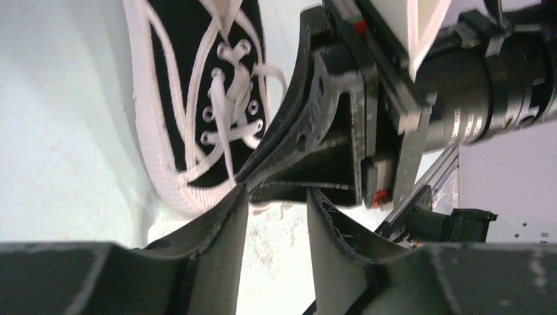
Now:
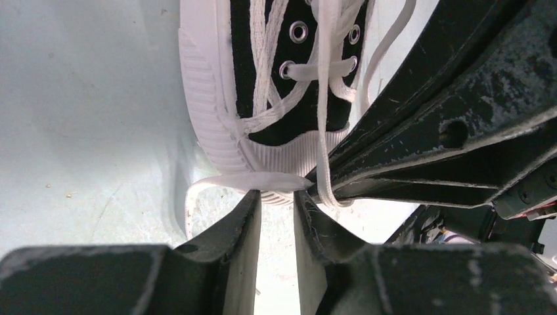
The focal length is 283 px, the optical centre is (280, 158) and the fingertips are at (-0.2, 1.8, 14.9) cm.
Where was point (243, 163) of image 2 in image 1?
[186, 203]
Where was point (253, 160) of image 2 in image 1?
[194, 200]
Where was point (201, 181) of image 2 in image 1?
[161, 218]
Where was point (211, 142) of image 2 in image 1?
[164, 191]
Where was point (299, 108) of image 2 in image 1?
[220, 162]
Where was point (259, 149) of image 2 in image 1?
[197, 192]
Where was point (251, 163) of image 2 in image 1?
[191, 202]
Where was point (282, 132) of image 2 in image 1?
[210, 179]
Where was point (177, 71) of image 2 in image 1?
[137, 146]
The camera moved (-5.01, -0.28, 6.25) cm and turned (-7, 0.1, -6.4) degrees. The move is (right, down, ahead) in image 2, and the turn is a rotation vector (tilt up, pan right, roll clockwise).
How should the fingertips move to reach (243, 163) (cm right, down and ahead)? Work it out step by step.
Match in image 1: (186, 203)
Lens distortion: small
With the camera's turn undone = (186, 203) rotated by (7, -0.1, 6.4) degrees = (184, 158)
Shift in x = 184 - 243 = -59 px
Pixels from centre = 184 - 280 = -96 px
Depth = (focal length * move right - pixels from centre * move ahead) / shift = (283 * (-5.01) - (-96) * 6.25) / (-59) = (-1417.83 - (-600)) / (-59) = -817.83 / (-59) = 13.9 cm
Right of the camera = (x - centre x) * depth / focal length = (243 - 280) * 13.9 / 283 = -1.8 cm
Down from the camera = (y - centre y) * depth / focal length = (163 - 158) * 13.9 / 283 = 0.2 cm
Offset = (right, down, depth) - fingertips = (-1.8, 0.2, 13.9) - (-0.2, 1.8, 14.9) = (-1.6, -1.6, -1.0) cm
Between the fingers? maybe
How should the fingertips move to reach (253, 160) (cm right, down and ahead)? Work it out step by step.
Match in image 1: (194, 200)
Lens distortion: small
With the camera's turn undone = (194, 200) rotated by (7, -0.1, 6.4) degrees = (192, 155)
Shift in x = 192 - 253 = -61 px
Pixels from centre = 192 - 280 = -88 px
Depth = (focal length * move right - pixels from centre * move ahead) / shift = (283 * (-5.01) - (-88) * 6.25) / (-61) = (-1417.83 - (-550)) / (-61) = -867.83 / (-61) = 14.2 cm
Right of the camera = (x - centre x) * depth / focal length = (253 - 280) * 14.2 / 283 = -1.4 cm
Down from the camera = (y - centre y) * depth / focal length = (160 - 158) * 14.2 / 283 = 0.1 cm
Offset = (right, down, depth) - fingertips = (-1.4, 0.1, 14.2) - (-0.2, 1.8, 14.9) = (-1.2, -1.7, -0.7) cm
Between the fingers? maybe
